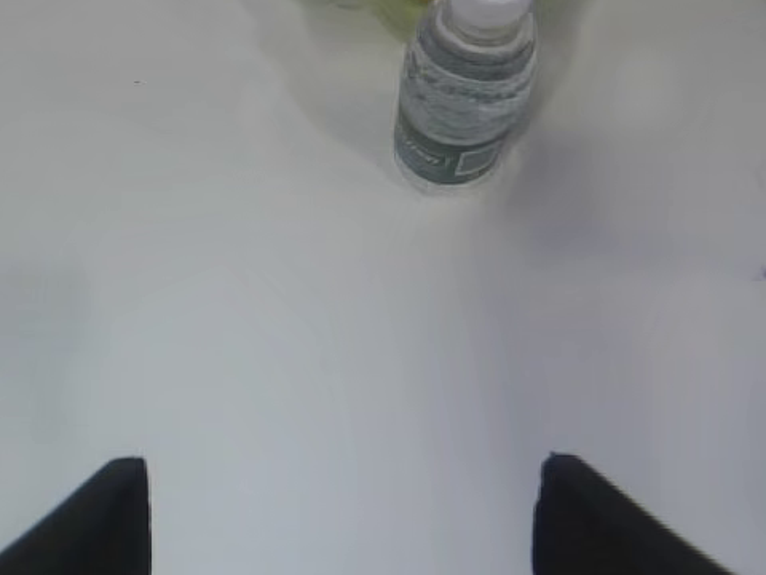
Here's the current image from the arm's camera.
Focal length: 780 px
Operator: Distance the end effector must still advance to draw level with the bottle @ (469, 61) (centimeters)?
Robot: 23.7 cm
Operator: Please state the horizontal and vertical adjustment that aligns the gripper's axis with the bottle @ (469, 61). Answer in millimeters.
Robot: 54 mm to the right, 51 mm up
